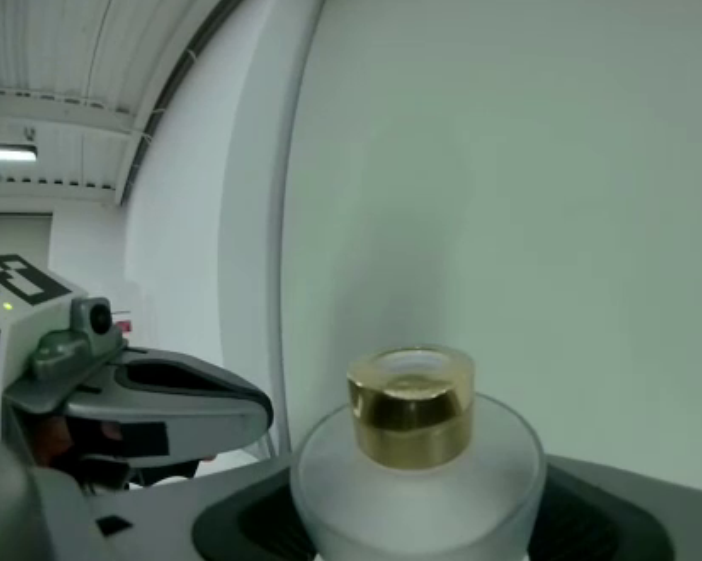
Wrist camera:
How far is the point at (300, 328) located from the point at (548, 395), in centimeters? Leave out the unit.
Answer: 51.3
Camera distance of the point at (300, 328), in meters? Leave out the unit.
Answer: 0.592
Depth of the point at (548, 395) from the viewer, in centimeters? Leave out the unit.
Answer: 26.7
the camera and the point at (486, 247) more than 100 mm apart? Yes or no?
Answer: yes
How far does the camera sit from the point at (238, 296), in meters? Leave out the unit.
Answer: 0.575
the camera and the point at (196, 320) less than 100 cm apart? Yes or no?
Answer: yes
